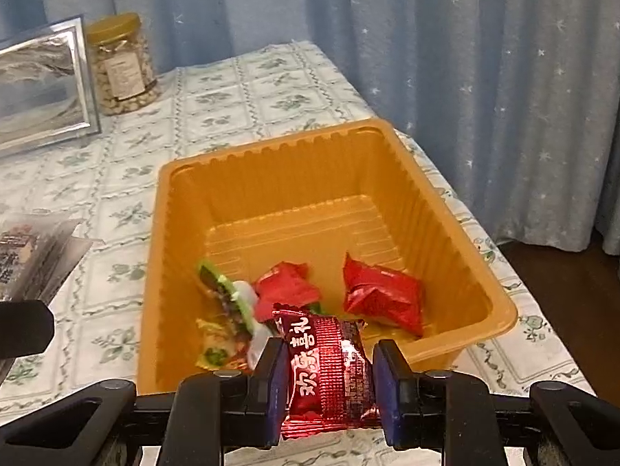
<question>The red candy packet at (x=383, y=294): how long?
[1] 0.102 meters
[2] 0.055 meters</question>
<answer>2</answer>
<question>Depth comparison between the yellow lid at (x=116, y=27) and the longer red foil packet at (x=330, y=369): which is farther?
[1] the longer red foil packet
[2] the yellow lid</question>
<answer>2</answer>
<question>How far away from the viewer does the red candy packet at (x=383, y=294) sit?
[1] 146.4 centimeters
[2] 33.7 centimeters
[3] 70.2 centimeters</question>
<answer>2</answer>
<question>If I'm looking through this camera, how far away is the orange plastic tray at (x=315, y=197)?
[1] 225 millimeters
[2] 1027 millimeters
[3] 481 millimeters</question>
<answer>3</answer>
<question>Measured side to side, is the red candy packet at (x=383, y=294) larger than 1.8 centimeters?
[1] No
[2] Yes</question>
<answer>2</answer>
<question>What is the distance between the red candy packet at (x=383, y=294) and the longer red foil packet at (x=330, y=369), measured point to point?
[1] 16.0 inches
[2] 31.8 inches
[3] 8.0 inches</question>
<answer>3</answer>
